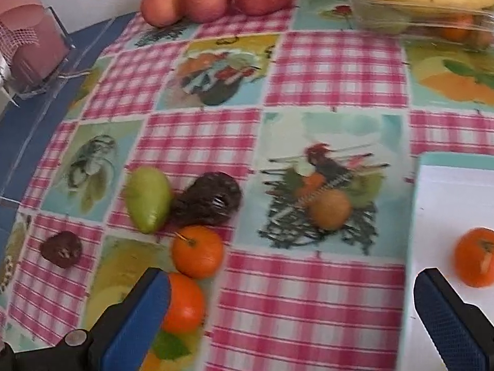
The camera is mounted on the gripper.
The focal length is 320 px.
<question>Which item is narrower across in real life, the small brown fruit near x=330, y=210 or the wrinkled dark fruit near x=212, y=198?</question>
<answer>the small brown fruit</answer>
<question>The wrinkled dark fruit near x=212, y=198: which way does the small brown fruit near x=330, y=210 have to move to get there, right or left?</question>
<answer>left</answer>
